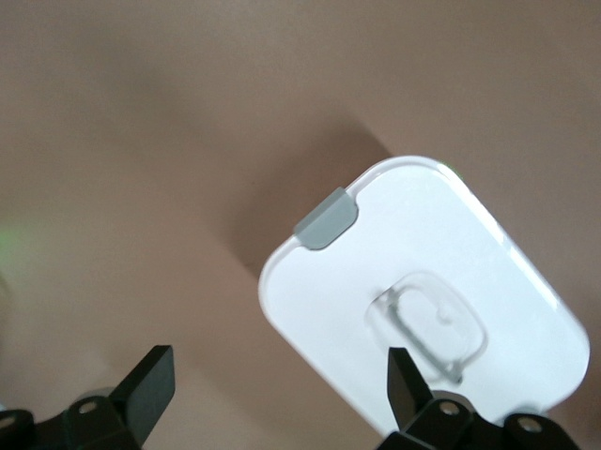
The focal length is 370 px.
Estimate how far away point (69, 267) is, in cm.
54.5
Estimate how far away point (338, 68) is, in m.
0.458
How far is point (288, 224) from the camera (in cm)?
51.0
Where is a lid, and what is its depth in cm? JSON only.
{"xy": [401, 262], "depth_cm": 35.5}
